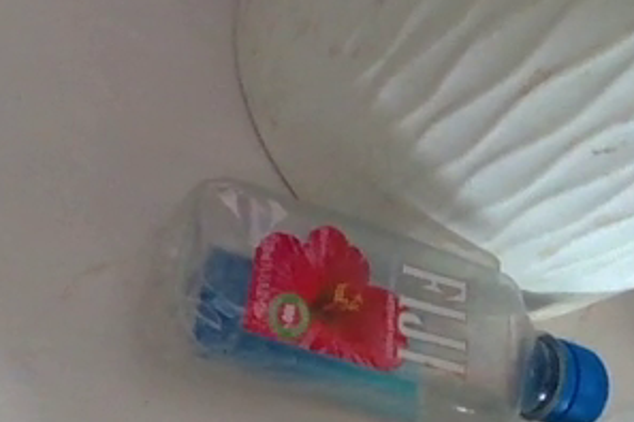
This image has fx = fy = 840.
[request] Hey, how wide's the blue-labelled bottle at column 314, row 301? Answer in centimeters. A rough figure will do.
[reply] 6 centimeters.
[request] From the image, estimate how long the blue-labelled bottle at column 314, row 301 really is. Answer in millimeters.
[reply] 161 millimeters.
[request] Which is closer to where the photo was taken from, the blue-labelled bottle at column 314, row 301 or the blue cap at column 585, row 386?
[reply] The blue-labelled bottle.
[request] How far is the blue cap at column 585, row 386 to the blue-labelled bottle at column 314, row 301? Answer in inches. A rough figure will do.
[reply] 4 inches.
